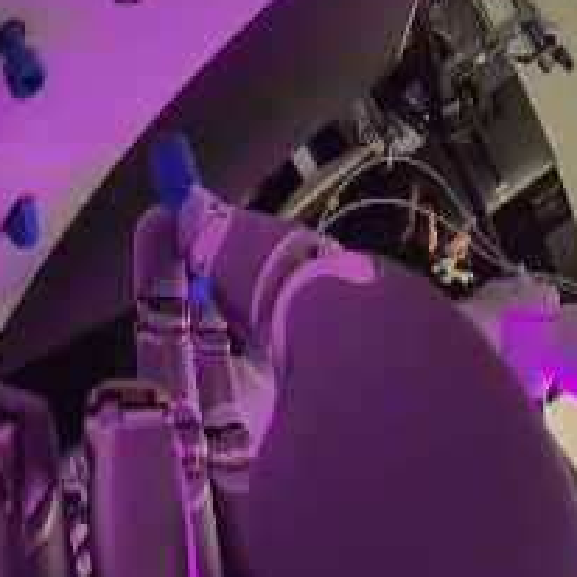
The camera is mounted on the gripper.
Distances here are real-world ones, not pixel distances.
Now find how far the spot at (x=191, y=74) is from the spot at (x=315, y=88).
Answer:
23.4 centimetres.
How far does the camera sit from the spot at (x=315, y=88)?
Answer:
42.2 centimetres.
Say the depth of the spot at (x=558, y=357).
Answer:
36.0 centimetres.
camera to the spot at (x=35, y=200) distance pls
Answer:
18.6 centimetres.
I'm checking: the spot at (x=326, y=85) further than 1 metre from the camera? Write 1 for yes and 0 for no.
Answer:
0
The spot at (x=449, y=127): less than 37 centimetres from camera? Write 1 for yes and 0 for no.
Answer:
0
